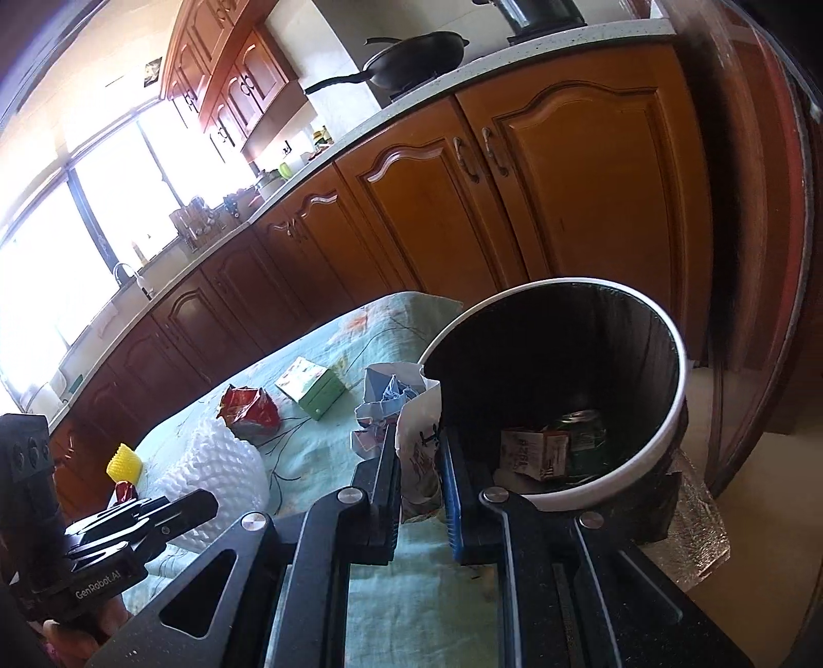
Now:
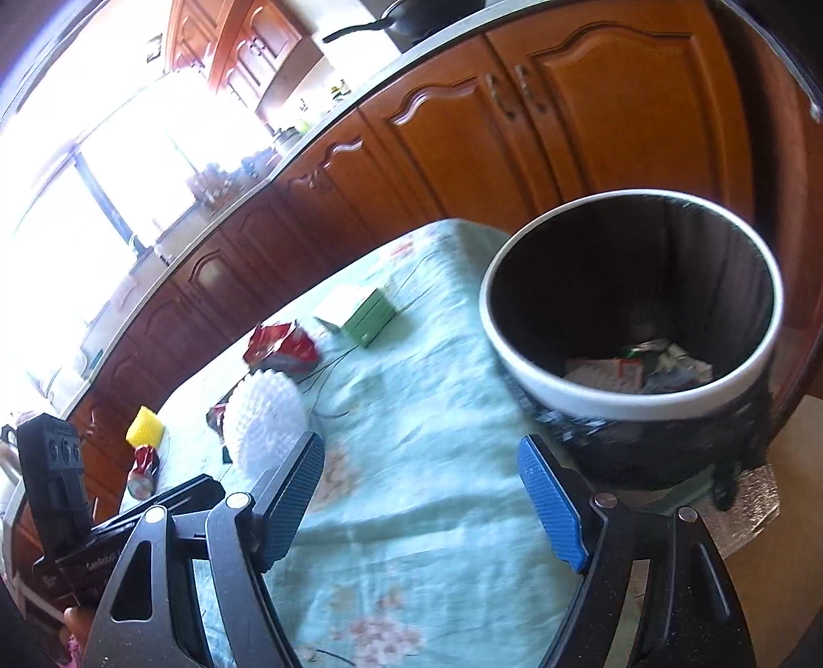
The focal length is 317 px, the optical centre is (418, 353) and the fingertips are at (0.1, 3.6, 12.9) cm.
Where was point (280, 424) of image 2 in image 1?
[236, 484]
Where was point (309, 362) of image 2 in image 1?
[271, 427]
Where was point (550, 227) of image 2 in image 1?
[485, 315]
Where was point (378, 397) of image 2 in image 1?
[324, 467]
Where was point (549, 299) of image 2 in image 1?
[482, 380]
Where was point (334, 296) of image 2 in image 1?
[294, 368]
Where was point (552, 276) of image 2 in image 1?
[485, 359]
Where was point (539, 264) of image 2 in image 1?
[472, 350]
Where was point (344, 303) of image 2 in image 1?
[302, 378]
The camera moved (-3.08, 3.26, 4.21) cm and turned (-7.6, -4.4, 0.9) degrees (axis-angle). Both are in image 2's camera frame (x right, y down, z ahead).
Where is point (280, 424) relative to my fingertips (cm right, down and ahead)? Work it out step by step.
Same point in image 1: (236, 484)
Lens distortion: too large to triangulate
Estimated depth ≈ 20.2 cm
Right of the camera ≈ -9.6 cm
Down from the camera ≈ 5.0 cm
Offset = (right, down, depth) - fingertips = (-9.6, 5.0, 20.2) - (0.1, 3.6, 12.9) = (-9.7, 1.4, 7.3) cm
Would closing now pinch that exact spot? no
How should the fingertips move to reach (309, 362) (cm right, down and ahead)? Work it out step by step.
Same point in image 1: (271, 427)
Lens distortion: too large to triangulate
Estimated depth ≈ 29.9 cm
Right of the camera ≈ -10.7 cm
Down from the camera ≈ 0.9 cm
Offset = (right, down, depth) - fingertips = (-10.7, 0.9, 29.9) - (0.1, 3.6, 12.9) = (-10.8, -2.7, 17.0) cm
Would closing now pinch that exact spot? no
